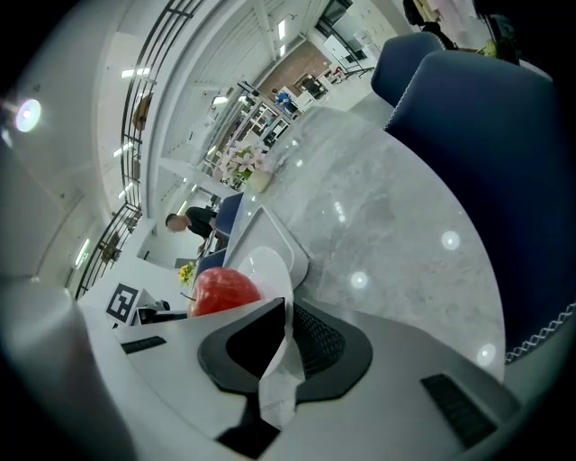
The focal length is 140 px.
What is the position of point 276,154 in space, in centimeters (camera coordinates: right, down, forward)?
(-6.2, -40.7, 63.5)

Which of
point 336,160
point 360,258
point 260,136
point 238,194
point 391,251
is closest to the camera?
point 391,251

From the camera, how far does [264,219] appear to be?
0.36 m

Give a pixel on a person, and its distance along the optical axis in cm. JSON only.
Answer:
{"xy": [190, 221], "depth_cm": 141.7}

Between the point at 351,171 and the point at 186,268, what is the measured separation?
54.60 inches

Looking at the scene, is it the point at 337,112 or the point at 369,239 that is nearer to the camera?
the point at 369,239

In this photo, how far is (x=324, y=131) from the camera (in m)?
0.35

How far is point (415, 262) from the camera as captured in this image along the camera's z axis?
100 mm

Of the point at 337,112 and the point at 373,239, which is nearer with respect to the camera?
the point at 373,239

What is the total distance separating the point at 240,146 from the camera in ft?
1.39

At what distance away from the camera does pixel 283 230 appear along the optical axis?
0.827ft

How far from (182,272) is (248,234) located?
3.585 feet

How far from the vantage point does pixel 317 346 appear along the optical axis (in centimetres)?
7.2

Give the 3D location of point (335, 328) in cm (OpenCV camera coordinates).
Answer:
(2.5, 5.0, 6.2)

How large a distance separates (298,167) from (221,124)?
3.03 m

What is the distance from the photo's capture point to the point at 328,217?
21.1 centimetres

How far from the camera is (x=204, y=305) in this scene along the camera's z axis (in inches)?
4.43

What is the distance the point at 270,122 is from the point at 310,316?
9.348 feet
